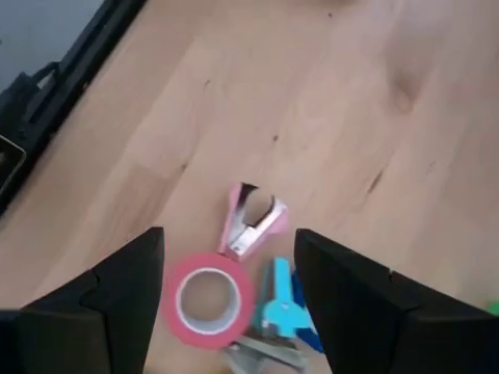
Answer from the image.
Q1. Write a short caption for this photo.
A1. A robot gripper reaches over small colourful items on a wooden surface.

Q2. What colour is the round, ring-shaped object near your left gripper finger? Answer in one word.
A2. Pink

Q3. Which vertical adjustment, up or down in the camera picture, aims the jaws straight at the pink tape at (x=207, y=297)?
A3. down

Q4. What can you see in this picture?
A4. Two dark gripper fingers are over a light wooden surface with a pink ring, a small pink and silvery item, and some blue and metallic items on it, and there is a black-edged object in the top left corner.

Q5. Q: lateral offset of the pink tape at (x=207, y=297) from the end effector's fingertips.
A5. left 0.7 cm

